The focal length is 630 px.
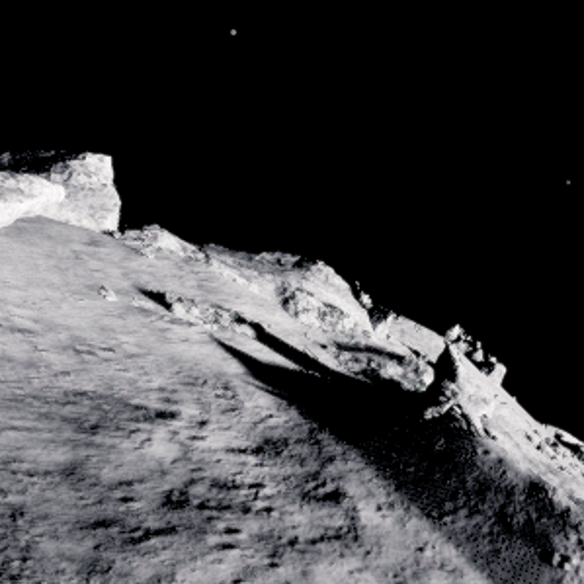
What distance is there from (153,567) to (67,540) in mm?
1453

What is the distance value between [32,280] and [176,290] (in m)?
10.6

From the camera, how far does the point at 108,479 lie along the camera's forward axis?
1377 cm

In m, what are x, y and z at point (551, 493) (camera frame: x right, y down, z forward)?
(9.27, 7.22, 21.07)

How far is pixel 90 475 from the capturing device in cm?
1363

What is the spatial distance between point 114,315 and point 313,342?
645 inches

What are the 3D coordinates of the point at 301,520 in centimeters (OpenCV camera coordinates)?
(30, 581, 1540)

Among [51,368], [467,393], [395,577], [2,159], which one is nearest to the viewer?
[395,577]

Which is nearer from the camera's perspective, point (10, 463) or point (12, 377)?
point (10, 463)

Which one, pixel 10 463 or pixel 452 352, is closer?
pixel 10 463

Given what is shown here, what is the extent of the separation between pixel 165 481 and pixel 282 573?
4.15 metres

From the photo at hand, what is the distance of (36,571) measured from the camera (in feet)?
29.5

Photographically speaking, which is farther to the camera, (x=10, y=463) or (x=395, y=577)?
(x=395, y=577)

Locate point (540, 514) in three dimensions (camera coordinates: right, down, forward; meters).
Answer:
(8.17, 7.36, 19.41)

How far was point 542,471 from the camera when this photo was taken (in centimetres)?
3212

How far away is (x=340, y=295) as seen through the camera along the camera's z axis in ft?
172

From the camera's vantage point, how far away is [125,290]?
3264 cm

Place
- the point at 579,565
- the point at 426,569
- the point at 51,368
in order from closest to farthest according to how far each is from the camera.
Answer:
1. the point at 426,569
2. the point at 579,565
3. the point at 51,368

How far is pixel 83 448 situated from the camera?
588 inches

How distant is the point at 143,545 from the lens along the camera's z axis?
36.3 ft

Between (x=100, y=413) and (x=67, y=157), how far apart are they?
3594 cm

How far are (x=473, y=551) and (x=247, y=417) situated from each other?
968cm

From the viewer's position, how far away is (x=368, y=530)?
1612cm
